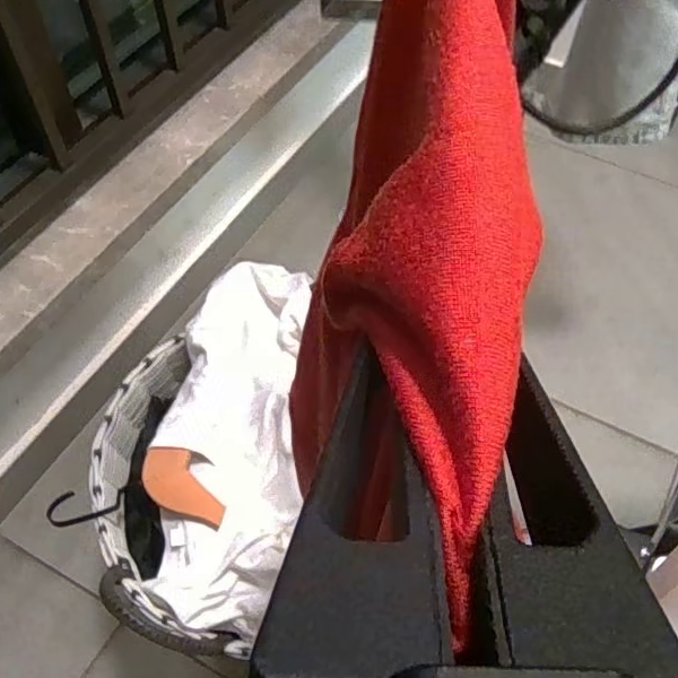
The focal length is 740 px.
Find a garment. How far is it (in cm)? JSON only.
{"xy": [228, 419], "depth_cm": 79.1}
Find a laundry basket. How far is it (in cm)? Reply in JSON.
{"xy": [154, 382], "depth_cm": 83.8}
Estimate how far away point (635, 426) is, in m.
1.199
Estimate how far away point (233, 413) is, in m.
0.794
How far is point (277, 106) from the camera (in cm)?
130.2
